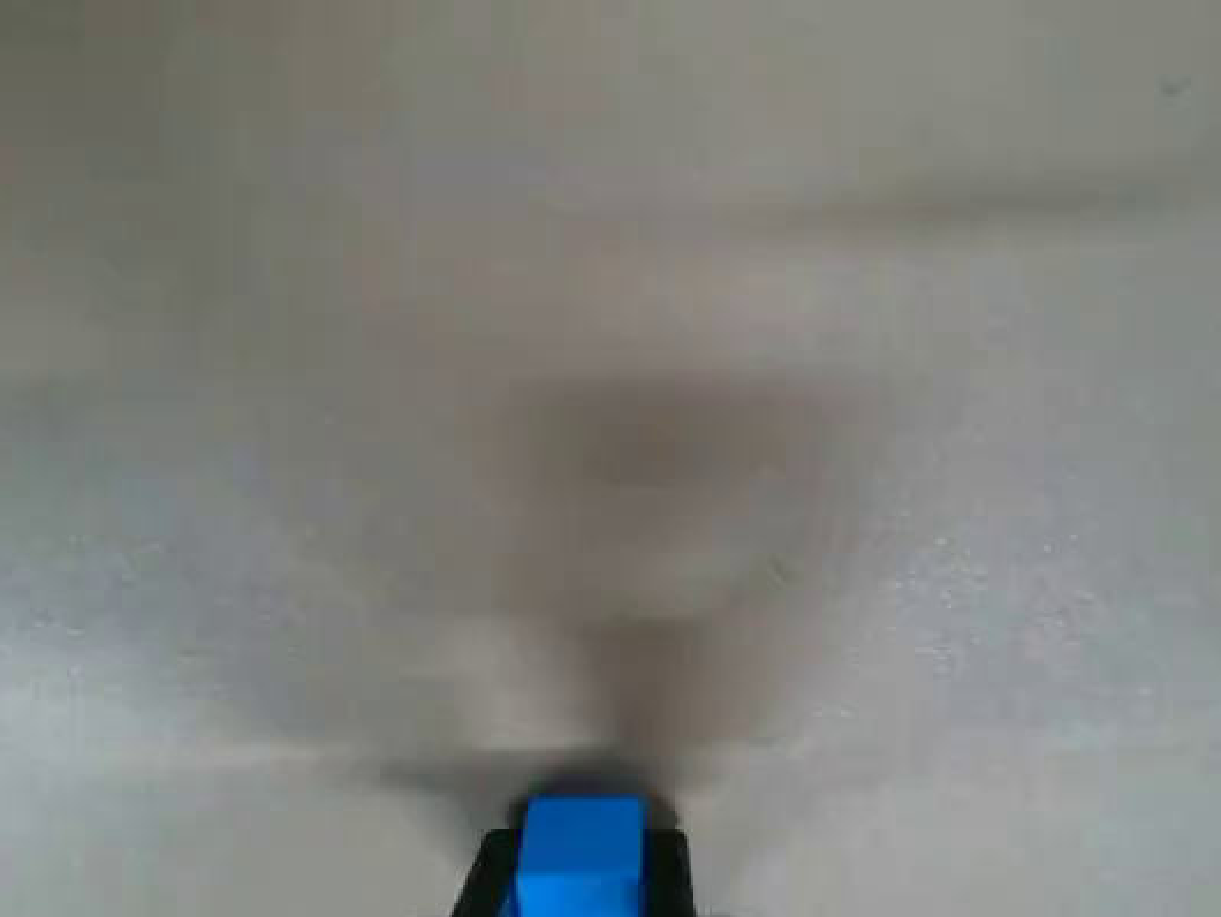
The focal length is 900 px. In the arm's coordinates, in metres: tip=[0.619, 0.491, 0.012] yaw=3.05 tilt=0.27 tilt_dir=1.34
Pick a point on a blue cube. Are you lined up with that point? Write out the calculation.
Blue cube: at (584, 890)
Going straight down, the gripper lands at: (592, 869)
Offset right in the picture: about 0.001 m
Offset up in the picture: about 0.014 m (as if seen from straight overhead; perspective puts the point's pixel below the landing spot)
Picture right, in the arm's axes = (cos(yaw), sin(yaw)) = (cos(3.05), sin(3.05)) = (-0.996, 0.091)
Picture up, in the arm's axes = (-sin(yaw), cos(yaw)) = (-0.091, -0.996)
Move = offset right * picture right + offset up * picture up = 0.001 * (-0.996, 0.091) + 0.014 * (-0.091, -0.996) = (-0.002, -0.014) m
Goal = tip + move = (0.619, 0.491) + (-0.002, -0.014) = (0.617, 0.477) m
Length of the move = sqrt((-0.002)^2 + (-0.014)^2) = 0.014 m
Lined up (within 0.02 m)? 0.014 < 0.02, so yes
